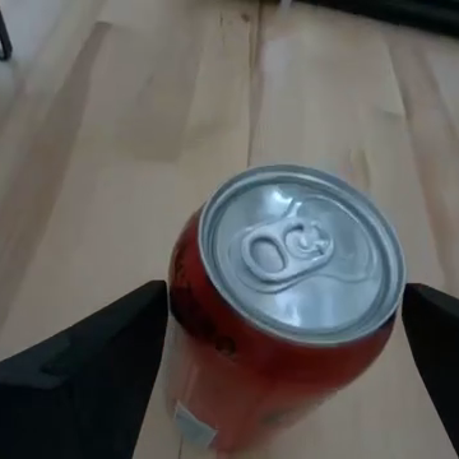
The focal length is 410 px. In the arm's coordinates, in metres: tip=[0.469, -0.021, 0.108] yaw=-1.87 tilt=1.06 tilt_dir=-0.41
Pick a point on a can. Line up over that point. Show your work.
Can: at (286, 269)
Where the gripper would land: (297, 305)
Error right in the image ≈ -0.007 m
Error up in the image ≈ 0.001 m
Image right, in the arm's axes = (cos(yaw), sin(yaw)) = (cos(-1.87), sin(-1.87)) = (-0.295, -0.956)
Image up, in the arm's axes = (-sin(yaw), cos(yaw)) = (0.956, -0.295)
Move = error right × image right + error up × image up = -0.007 × (-0.295, -0.956) + 0.001 × (0.956, -0.295) = (0.003, 0.006) m
Target = tip + move = (0.469, -0.021) + (0.003, 0.006) = (0.472, -0.015) m
Length of the move = √(0.003² + 0.006²) = 0.007 m
Lined up before moving (within 0.02 m)? 0.007 < 0.02, so yes
